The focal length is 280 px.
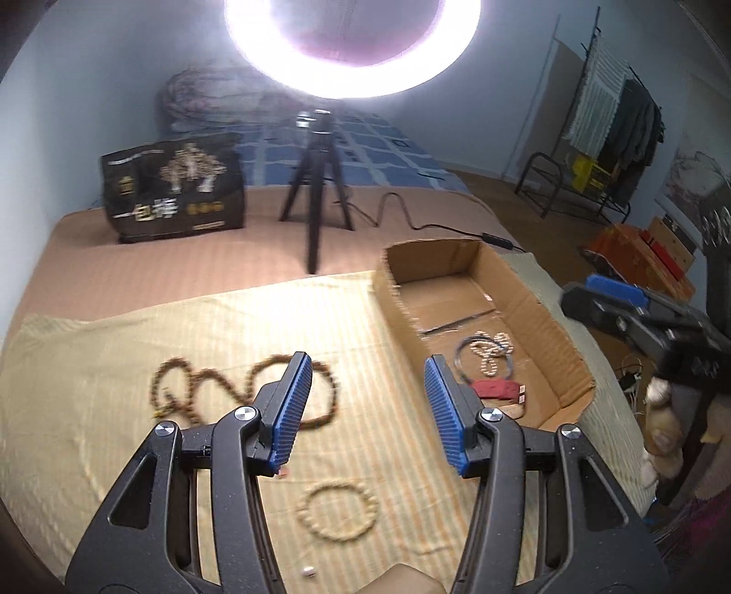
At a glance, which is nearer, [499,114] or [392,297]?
[392,297]

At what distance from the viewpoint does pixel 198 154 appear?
0.305 meters

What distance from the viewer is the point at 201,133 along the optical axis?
30.11 inches

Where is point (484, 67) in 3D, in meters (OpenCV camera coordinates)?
(0.763, -1.425, 1.279)

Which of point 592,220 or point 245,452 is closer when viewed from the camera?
point 245,452

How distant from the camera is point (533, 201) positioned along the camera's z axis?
67.53 inches

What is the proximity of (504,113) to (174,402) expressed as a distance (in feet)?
7.349

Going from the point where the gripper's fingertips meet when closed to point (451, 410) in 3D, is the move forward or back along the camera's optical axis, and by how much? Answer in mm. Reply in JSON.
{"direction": "back", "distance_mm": 50}

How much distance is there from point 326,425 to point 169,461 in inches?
7.62

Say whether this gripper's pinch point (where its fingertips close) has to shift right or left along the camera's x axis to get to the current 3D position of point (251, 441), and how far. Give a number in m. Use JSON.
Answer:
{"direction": "left", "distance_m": 0.032}

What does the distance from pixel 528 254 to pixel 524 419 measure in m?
0.360

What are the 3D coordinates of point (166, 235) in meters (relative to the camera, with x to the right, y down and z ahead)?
(-0.312, -0.082, 0.354)

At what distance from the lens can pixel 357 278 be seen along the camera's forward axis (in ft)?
1.196

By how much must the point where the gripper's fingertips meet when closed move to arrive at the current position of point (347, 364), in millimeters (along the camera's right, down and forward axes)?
(-18, 42, 144)

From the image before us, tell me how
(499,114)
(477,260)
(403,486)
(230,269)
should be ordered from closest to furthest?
(403,486), (230,269), (477,260), (499,114)

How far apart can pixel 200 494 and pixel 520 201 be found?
6.965 feet

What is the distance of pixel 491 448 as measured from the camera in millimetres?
63

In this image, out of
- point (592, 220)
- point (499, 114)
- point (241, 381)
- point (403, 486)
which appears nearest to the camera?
point (403, 486)

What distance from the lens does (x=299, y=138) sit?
811mm

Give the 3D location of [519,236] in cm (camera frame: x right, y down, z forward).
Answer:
(81.5, -27.8, 132.4)

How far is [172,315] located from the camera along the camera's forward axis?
10.49 inches

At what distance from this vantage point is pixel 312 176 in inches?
12.68

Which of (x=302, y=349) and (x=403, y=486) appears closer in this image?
(x=403, y=486)

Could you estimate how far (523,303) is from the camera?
12.71 inches

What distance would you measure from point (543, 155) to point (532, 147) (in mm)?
416

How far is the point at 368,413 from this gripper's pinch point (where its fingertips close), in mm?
137

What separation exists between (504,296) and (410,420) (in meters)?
0.213
